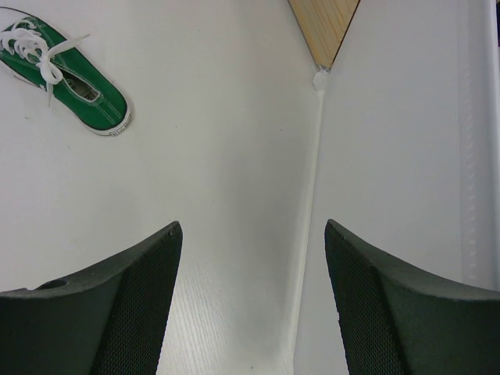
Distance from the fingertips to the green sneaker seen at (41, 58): 37.9 cm.
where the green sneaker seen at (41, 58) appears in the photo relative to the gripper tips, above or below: Above.
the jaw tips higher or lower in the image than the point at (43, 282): Higher.
